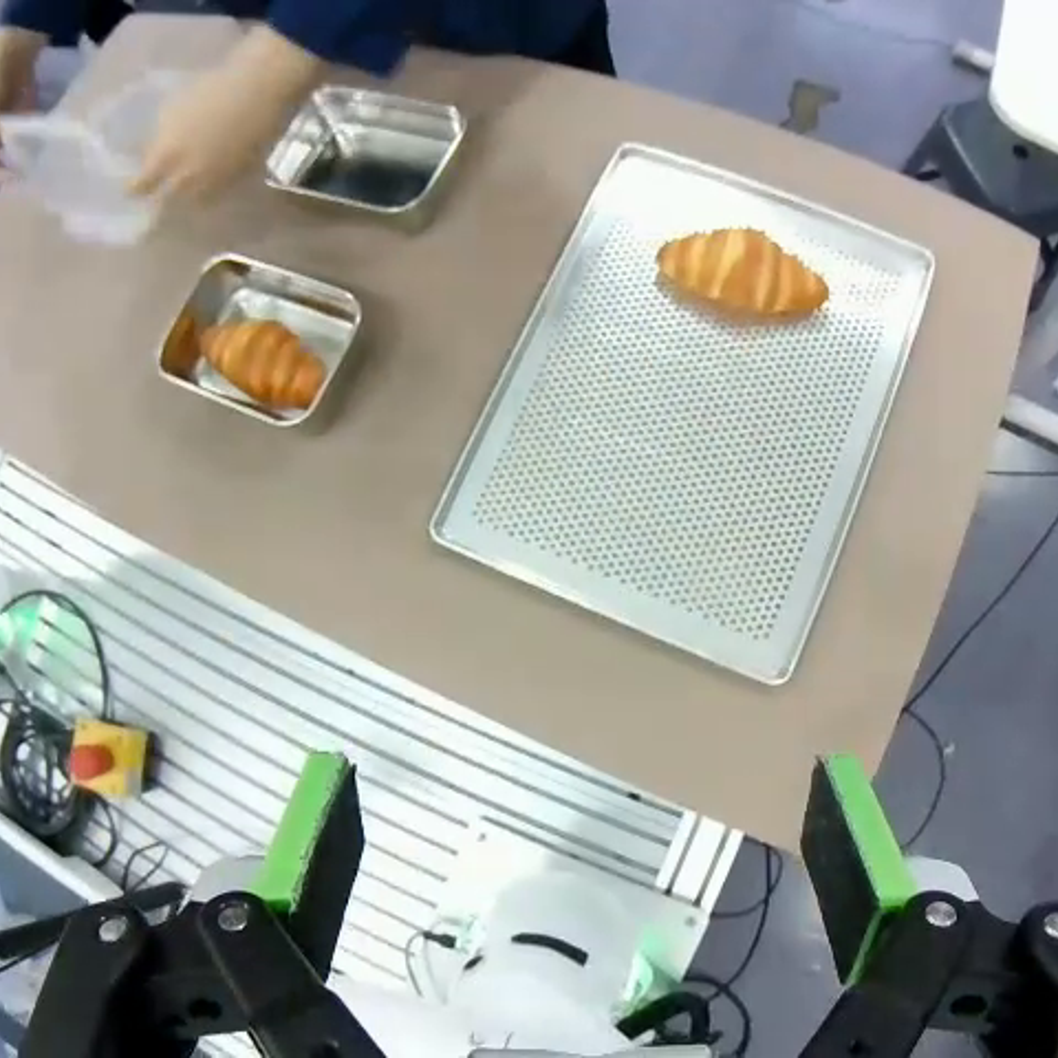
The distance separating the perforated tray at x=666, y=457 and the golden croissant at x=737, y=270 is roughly 6.4 inches.
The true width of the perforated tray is 12.1 inches.
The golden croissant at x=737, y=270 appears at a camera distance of 24.0 inches.
